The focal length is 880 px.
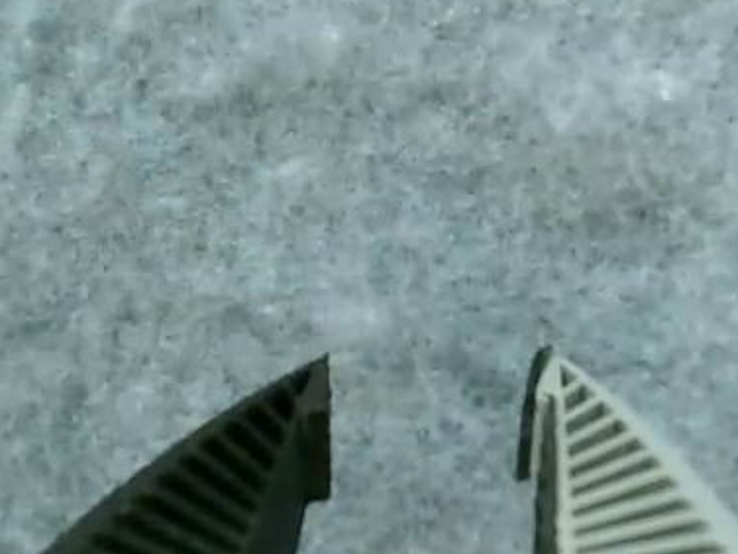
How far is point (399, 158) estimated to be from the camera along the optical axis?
0.13 meters

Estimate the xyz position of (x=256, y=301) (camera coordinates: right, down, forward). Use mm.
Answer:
(-17, 4, 136)

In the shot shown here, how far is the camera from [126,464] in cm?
13.9

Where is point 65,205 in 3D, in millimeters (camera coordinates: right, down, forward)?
(-49, -11, 142)

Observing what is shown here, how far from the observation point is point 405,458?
0.13 metres

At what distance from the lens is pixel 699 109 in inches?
5.01

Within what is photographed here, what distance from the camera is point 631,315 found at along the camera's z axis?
0.13m

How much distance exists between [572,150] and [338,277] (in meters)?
0.04

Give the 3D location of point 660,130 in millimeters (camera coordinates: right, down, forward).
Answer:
(42, -21, 128)

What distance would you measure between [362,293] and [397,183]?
0.02 metres

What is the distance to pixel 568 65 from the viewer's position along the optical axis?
13.0 centimetres

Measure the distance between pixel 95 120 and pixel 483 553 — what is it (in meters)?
0.09

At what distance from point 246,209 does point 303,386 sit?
33 millimetres

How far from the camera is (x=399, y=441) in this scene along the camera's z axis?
132 mm

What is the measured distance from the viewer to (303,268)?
0.445 ft

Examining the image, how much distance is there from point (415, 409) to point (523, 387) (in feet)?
0.05

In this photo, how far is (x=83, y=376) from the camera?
0.460 ft
